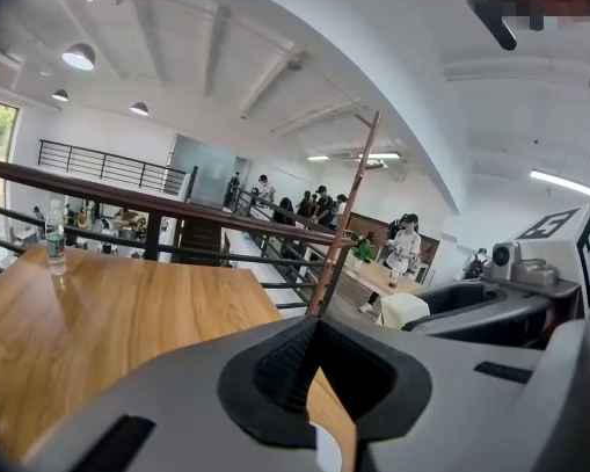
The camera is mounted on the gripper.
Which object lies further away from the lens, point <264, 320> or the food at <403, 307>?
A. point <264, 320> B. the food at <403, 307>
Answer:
A
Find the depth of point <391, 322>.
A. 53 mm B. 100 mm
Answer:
B
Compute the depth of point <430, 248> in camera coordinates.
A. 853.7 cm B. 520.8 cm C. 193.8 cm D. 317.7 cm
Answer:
D
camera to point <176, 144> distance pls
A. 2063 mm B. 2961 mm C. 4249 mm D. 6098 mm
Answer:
C
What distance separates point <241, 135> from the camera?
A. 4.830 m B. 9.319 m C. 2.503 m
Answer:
A
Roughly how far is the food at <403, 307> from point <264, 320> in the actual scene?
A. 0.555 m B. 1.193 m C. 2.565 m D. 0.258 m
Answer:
A
